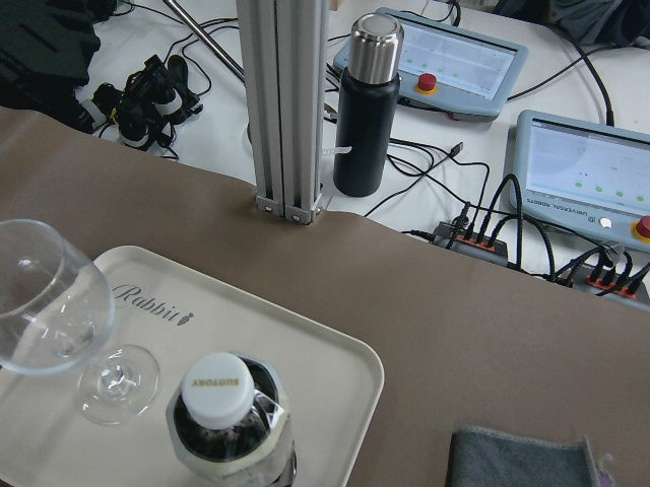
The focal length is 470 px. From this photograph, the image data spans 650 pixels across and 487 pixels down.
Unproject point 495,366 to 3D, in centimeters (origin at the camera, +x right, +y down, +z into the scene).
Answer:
(15.5, 11.5, 43.1)

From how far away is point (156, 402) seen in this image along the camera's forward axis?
0.40 m

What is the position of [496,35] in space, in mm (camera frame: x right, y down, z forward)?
(333, -407, 920)

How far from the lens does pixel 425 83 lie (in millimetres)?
754

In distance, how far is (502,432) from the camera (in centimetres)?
38.9

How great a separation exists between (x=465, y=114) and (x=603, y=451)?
0.53 metres

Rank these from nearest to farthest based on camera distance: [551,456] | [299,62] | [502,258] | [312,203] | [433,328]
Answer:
[299,62]
[551,456]
[433,328]
[312,203]
[502,258]

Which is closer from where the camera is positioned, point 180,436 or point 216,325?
point 180,436

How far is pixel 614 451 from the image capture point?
39.3 centimetres

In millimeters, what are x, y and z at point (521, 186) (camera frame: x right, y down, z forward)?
(275, -79, 661)

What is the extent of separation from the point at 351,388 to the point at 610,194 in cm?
49.1

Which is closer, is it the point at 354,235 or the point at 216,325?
the point at 216,325

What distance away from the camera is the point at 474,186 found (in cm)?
69.3

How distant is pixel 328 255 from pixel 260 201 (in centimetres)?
9.5

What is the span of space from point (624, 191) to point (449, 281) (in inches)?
14.35

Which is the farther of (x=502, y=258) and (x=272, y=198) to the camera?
(x=502, y=258)

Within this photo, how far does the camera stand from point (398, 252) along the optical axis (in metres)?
0.50

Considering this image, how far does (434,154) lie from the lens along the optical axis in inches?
28.67

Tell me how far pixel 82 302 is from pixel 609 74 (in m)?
0.95

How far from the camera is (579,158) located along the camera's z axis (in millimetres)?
697

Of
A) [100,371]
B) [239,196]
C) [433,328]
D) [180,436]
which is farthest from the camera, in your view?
[239,196]

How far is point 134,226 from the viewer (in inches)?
19.91

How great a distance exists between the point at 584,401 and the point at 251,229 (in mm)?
358
